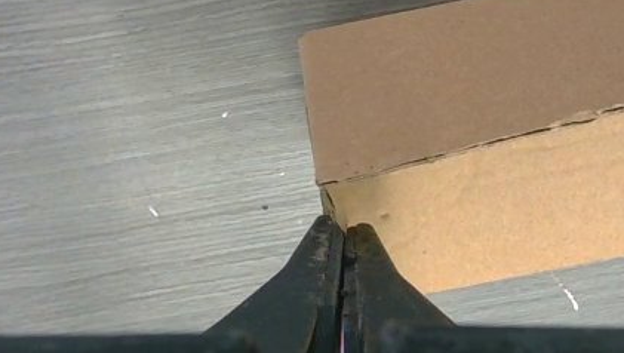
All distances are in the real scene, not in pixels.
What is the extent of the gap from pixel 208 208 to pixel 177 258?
1.44 inches

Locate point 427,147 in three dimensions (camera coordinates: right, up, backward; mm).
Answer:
(28, 7, -153)

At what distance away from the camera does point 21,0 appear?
333 mm

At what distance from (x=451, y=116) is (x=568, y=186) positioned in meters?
0.04

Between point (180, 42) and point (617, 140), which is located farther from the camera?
point (180, 42)

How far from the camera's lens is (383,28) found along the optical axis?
186 millimetres

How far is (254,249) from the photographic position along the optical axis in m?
0.38

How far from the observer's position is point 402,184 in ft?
0.52

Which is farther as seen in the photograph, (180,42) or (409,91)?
(180,42)

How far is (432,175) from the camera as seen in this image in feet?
0.52

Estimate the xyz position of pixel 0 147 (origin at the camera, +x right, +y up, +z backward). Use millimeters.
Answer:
(-168, 16, -357)

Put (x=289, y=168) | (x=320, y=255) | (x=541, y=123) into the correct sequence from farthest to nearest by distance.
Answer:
(x=289, y=168)
(x=541, y=123)
(x=320, y=255)

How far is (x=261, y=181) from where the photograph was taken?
1.196 ft

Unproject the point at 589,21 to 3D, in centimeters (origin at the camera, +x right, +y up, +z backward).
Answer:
(7.7, 4.3, -17.2)

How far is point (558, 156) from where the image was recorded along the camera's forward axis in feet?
0.53

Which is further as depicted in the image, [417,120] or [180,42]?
[180,42]

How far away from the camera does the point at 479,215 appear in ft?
0.55

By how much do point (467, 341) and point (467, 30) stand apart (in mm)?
158

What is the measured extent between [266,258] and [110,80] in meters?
0.13

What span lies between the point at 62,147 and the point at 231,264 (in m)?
0.11

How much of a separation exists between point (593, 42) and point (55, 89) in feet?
0.91

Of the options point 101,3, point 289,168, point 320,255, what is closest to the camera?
point 320,255

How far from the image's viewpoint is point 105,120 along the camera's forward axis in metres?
0.35
